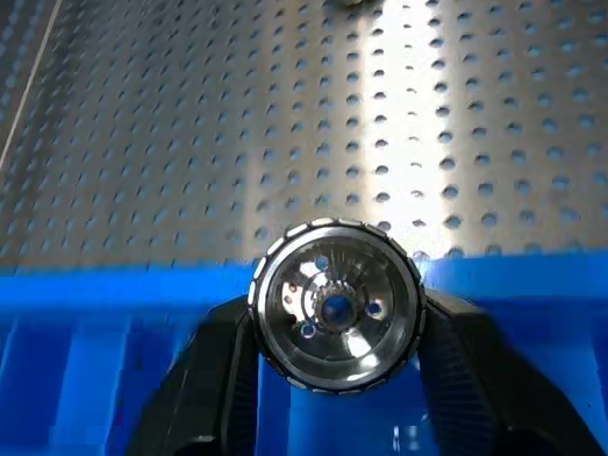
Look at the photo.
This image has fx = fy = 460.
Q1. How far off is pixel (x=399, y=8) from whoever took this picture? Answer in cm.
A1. ~29 cm

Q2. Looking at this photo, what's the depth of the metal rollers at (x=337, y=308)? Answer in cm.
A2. ~10 cm

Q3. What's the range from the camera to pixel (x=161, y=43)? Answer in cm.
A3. ~34 cm

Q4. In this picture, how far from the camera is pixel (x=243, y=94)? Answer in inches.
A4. ~12 in

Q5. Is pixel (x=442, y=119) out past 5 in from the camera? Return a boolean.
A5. True

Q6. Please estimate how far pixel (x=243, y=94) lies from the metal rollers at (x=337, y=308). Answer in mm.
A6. ~228 mm

